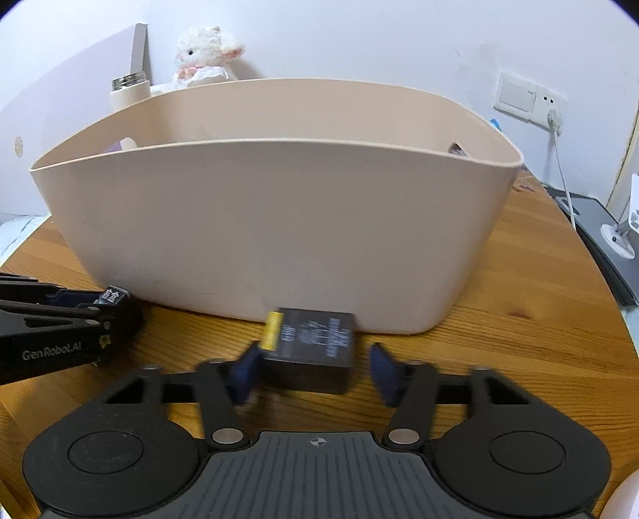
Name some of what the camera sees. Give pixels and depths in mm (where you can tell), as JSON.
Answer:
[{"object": "tub", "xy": [279, 223], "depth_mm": 112}, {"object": "yellow strip", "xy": [271, 331], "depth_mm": 134}, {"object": "cable", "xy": [552, 116]}]

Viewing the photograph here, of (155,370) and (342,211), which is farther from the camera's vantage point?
(342,211)

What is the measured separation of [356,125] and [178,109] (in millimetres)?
188

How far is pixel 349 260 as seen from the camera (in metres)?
0.124

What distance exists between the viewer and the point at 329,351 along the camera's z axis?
12.0 centimetres

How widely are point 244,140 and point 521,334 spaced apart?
0.210 metres

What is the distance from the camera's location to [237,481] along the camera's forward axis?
4.4cm

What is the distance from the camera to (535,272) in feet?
0.739

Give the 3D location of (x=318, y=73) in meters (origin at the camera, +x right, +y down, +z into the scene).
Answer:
(-0.005, -0.411, 0.489)

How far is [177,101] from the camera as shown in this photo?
245mm

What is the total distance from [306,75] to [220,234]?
54.4 centimetres

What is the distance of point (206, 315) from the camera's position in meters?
0.183

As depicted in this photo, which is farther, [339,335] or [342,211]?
[339,335]

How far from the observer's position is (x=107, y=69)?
17.51 inches

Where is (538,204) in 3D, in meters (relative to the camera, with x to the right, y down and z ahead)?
(0.311, -0.108, 0.330)

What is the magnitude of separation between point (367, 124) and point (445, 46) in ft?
1.219

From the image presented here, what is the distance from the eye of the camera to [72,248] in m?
0.152
